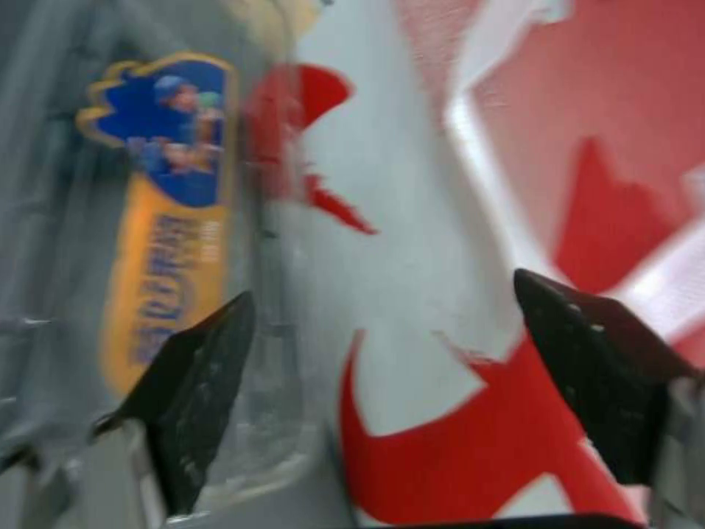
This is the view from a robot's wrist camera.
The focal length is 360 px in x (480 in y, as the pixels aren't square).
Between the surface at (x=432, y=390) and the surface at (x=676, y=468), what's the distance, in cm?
I get 14.2 cm.
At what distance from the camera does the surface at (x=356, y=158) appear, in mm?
Depth: 224 mm.
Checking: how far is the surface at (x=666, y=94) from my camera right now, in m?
Close to 0.140 m.
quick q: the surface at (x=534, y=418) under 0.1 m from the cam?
no
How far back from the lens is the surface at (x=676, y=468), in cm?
Estimated at 6.9 cm.
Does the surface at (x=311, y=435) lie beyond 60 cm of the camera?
no
